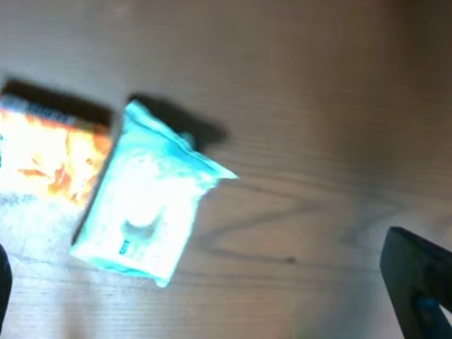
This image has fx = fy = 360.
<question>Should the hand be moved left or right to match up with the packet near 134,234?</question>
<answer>Should be left.</answer>
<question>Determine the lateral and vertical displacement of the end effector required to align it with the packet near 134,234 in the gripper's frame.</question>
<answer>You'd move 4 centimeters to the left and 10 centimeters down.</answer>
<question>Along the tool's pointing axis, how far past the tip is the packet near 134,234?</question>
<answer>The packet near 134,234: 14 centimeters.</answer>
